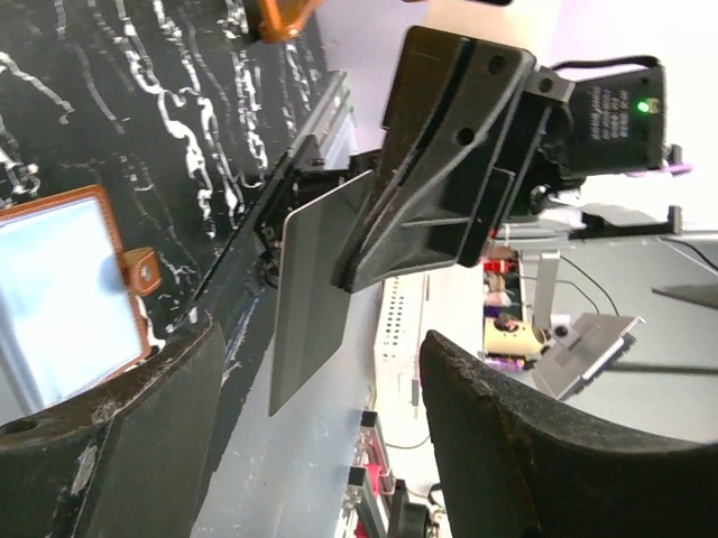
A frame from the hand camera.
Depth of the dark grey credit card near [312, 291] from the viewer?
about 6.7 inches
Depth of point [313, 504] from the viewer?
about 24.1 inches
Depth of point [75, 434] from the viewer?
about 2.4 inches
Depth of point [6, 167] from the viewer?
about 8.4 inches
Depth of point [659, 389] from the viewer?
about 135.0 inches
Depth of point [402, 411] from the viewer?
about 37.8 inches
